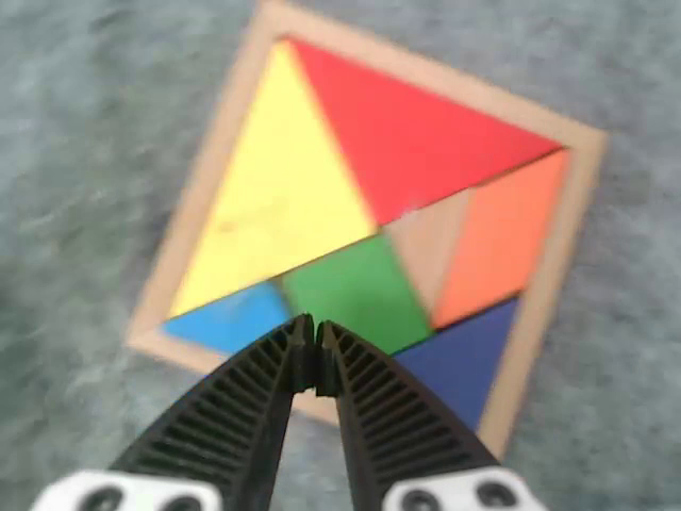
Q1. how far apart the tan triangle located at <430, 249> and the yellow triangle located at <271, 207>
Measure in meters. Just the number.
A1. 0.054

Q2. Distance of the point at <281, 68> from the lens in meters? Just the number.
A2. 0.160

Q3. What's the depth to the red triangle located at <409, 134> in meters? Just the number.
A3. 0.160

